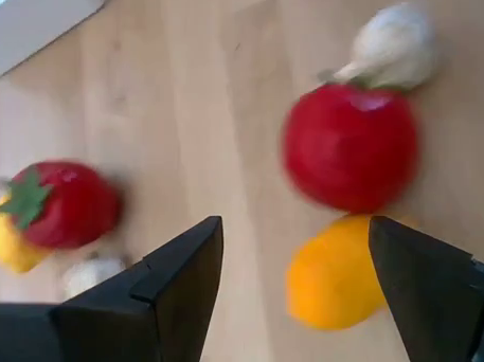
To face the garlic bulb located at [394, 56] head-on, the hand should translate five centimetres right and five centimetres up.
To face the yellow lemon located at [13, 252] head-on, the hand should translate twenty centimetres left and nine centimetres down.
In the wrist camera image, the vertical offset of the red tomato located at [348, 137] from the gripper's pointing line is two centimetres up.
